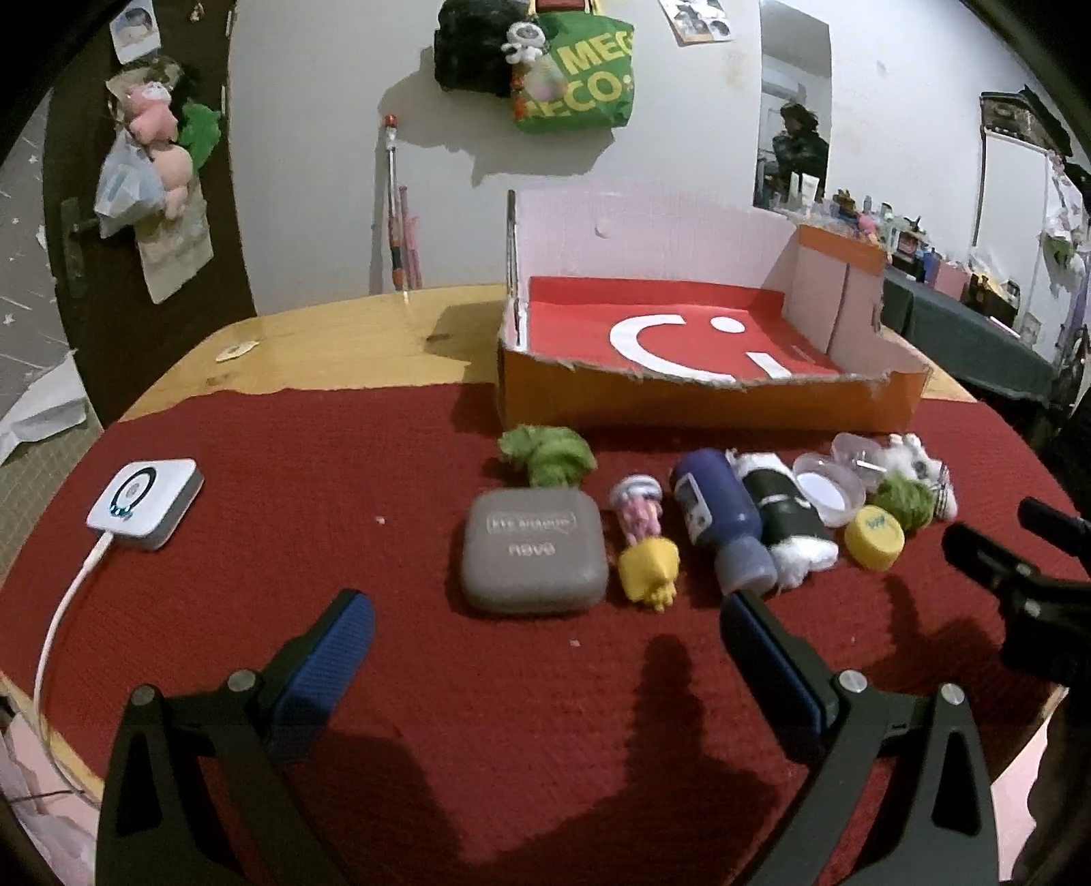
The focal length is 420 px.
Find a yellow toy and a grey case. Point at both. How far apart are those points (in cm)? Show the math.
Yellow toy: at (649, 564), depth ≈ 13.0 cm
Grey case: at (536, 548), depth ≈ 13.3 cm
Offset across the image ≈ 3.7 cm
Depth offset = 13.3 - 13.0 = 0.3 cm
Straight-line distance = √(offset across the image² + depth offset²) = √(3.7² + 0.3²) = 3.7 cm
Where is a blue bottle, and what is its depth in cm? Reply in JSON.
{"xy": [714, 499], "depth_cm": 14.2}
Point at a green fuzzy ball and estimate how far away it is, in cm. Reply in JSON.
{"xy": [899, 496], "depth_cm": 14.4}
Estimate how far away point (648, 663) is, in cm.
11.9
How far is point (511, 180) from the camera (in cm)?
101.6
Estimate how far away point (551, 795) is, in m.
0.089
